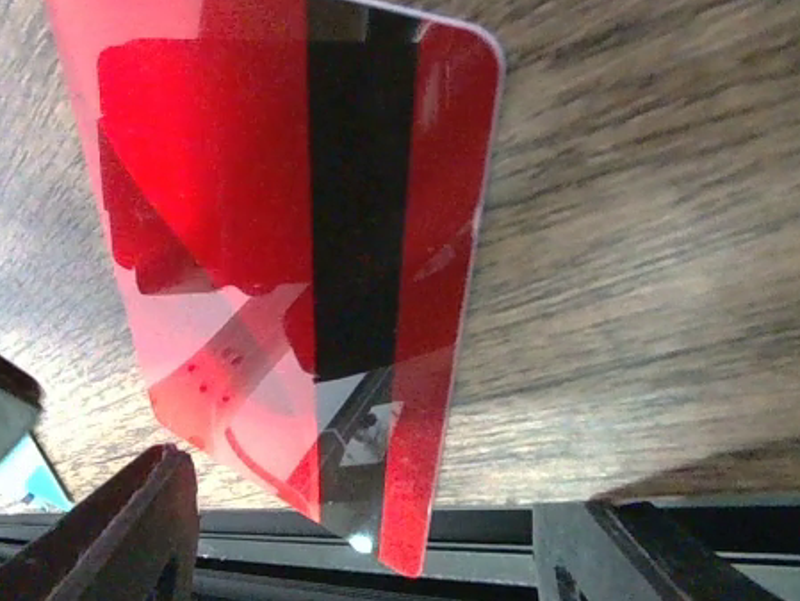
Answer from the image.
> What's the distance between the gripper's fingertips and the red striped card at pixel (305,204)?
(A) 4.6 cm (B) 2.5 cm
A
